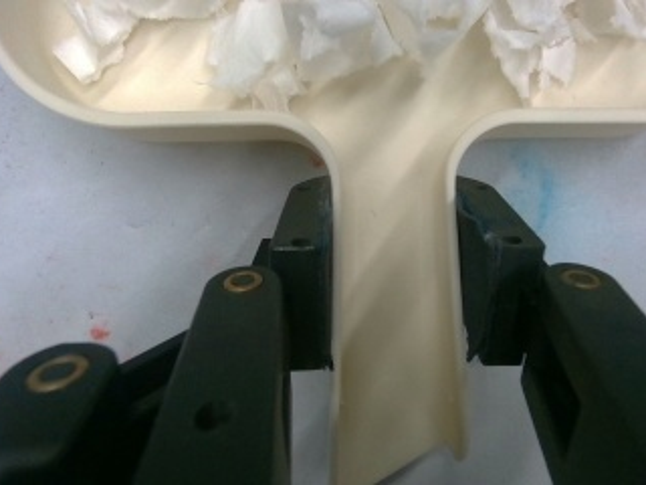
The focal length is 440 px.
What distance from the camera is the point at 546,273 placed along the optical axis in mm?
65

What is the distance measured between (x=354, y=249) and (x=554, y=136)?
0.054 m

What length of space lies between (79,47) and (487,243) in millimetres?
99

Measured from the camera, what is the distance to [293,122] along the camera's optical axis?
8.5 cm

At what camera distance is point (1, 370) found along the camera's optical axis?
117 mm

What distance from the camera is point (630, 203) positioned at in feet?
0.341

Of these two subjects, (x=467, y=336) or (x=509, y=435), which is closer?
(x=467, y=336)

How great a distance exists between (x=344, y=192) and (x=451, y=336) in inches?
1.53

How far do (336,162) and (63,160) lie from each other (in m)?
0.077

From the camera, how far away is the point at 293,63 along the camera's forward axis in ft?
0.310

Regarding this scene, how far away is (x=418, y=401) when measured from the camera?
0.093 meters

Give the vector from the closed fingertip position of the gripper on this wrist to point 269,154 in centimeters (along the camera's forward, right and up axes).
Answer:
(0.4, -2.8, 1.7)

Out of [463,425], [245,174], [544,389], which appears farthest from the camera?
[245,174]

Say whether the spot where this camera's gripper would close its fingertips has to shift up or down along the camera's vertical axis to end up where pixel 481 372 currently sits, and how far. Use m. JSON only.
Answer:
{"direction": "down", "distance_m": 0.036}

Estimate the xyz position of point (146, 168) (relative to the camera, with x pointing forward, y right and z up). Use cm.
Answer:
(11.7, -4.5, 1.9)

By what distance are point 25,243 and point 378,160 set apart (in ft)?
0.303

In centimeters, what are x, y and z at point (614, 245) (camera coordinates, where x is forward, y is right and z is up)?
(10.4, 7.4, -0.1)

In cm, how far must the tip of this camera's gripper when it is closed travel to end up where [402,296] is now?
2.0

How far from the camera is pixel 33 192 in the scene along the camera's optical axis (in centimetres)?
12.0

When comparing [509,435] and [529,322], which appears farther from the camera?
[509,435]

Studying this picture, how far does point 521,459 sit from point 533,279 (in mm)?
61

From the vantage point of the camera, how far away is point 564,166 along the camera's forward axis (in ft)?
0.348

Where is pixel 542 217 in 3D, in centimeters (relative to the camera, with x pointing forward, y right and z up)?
(10.6, 5.5, 0.6)

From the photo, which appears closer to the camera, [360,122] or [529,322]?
[529,322]

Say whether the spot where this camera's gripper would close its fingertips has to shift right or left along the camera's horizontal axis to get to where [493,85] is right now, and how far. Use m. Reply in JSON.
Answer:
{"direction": "right", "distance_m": 0.024}

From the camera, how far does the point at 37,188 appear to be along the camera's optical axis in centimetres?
12.0

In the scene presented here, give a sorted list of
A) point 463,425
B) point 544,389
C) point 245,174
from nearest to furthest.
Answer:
point 544,389
point 463,425
point 245,174
